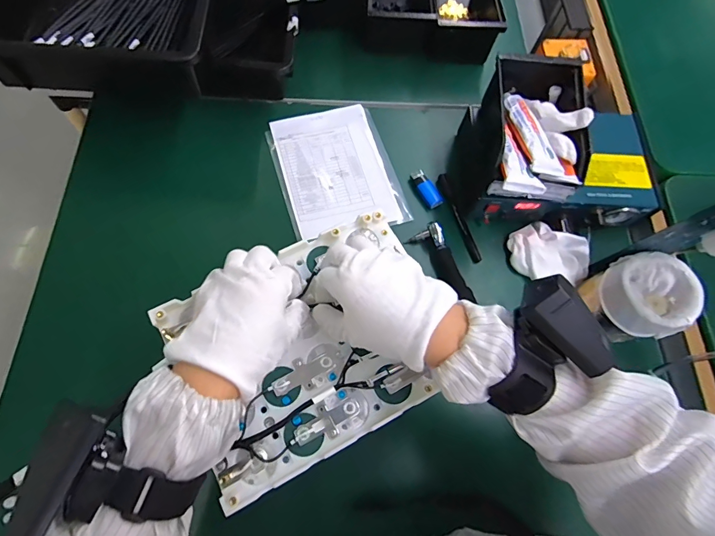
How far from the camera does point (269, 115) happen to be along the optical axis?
611 mm

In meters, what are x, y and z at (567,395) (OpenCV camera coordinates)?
(0.142, 0.087, 0.284)

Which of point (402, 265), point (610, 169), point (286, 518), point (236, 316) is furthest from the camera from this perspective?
point (610, 169)

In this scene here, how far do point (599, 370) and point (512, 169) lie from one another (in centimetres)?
25.2

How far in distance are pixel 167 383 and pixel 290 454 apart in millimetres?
126

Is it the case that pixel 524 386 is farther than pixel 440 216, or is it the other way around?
pixel 440 216

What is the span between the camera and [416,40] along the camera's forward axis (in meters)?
0.66

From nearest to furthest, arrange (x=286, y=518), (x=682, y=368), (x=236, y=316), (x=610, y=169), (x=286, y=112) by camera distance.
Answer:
(x=236, y=316) → (x=286, y=518) → (x=682, y=368) → (x=610, y=169) → (x=286, y=112)

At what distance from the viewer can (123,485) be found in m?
0.21

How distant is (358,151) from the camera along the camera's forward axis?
0.60 metres

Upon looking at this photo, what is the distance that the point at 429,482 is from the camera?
440mm

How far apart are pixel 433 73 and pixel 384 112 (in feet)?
0.37

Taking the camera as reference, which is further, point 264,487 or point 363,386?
point 363,386

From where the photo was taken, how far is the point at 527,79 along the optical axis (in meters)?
0.53

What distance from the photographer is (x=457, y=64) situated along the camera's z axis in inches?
26.23

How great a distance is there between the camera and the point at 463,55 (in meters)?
0.66

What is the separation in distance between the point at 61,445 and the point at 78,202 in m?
0.43

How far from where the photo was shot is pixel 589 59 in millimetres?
638

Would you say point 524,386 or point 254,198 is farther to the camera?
point 254,198

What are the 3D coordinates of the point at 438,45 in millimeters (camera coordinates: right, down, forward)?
(129, -359, 657)

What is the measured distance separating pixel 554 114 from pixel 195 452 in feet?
1.67

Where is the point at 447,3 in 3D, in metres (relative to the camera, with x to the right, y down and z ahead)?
(0.155, -0.462, 0.712)

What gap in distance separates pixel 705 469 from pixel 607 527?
76 mm
